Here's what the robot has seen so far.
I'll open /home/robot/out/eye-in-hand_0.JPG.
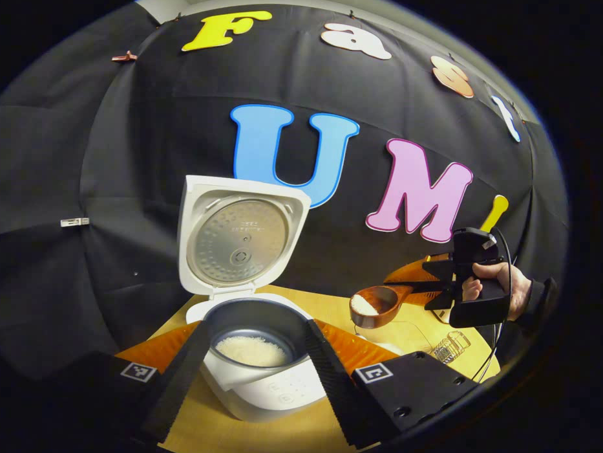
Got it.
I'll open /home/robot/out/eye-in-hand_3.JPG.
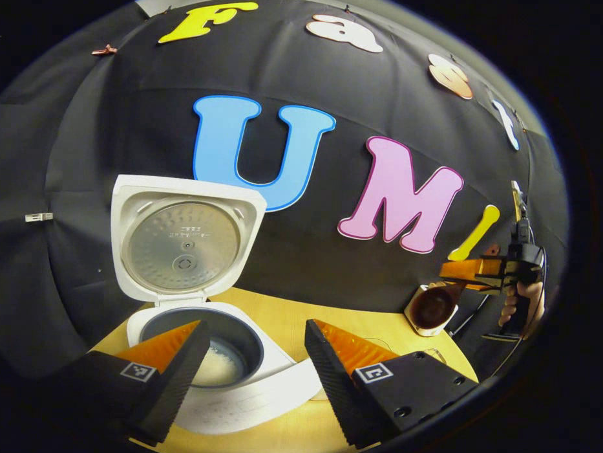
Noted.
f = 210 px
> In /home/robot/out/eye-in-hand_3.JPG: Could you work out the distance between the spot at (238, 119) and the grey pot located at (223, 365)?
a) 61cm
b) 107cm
a
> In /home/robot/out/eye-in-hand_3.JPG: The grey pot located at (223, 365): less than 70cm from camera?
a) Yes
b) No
a
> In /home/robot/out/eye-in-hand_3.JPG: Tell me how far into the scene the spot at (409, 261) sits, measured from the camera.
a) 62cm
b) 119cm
a
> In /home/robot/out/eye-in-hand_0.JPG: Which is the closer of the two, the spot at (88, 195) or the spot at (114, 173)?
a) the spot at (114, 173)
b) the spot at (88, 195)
b
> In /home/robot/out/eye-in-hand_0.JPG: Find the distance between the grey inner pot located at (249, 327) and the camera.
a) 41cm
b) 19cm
a
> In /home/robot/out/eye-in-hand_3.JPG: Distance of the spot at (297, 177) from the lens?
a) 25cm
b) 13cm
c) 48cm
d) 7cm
c
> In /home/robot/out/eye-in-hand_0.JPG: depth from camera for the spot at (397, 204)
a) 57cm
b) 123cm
a
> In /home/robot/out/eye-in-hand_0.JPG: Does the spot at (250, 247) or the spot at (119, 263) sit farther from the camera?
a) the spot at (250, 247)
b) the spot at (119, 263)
b
